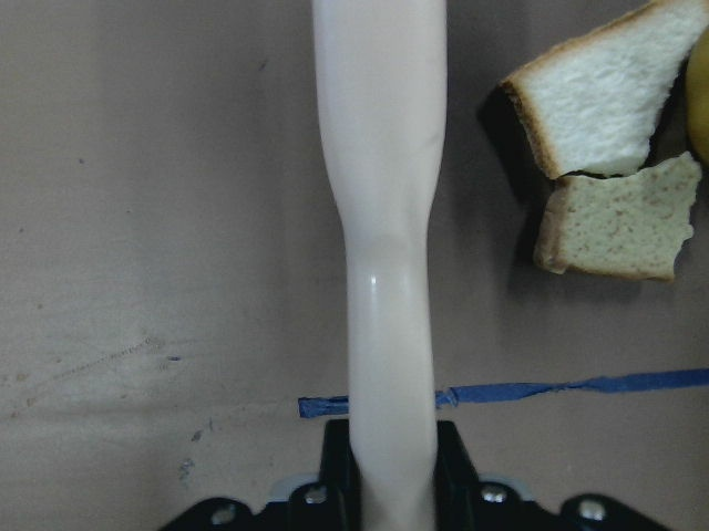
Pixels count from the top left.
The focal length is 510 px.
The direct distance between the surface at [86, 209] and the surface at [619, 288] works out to 29 centimeters.
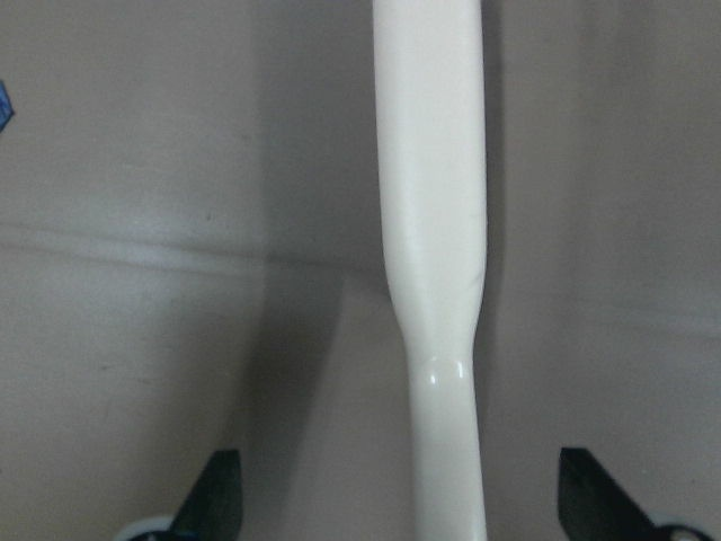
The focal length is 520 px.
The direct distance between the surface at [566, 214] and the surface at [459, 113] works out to 9 centimeters.
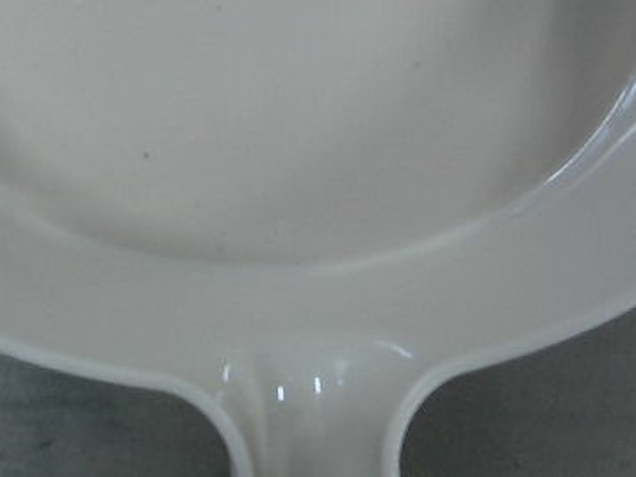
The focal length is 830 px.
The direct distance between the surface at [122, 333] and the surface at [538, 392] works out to 12 centimeters.
